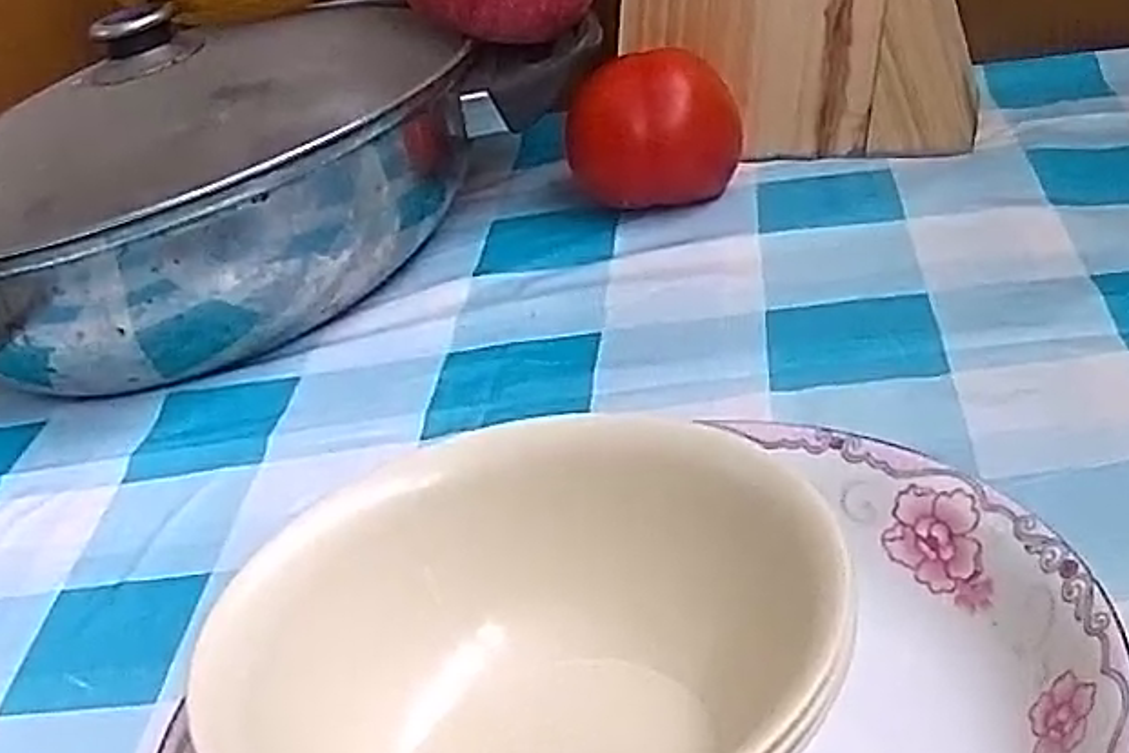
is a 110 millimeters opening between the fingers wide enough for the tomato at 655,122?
Yes
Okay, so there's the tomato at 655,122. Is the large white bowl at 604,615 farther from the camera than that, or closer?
closer
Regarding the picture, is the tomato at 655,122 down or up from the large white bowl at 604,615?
up
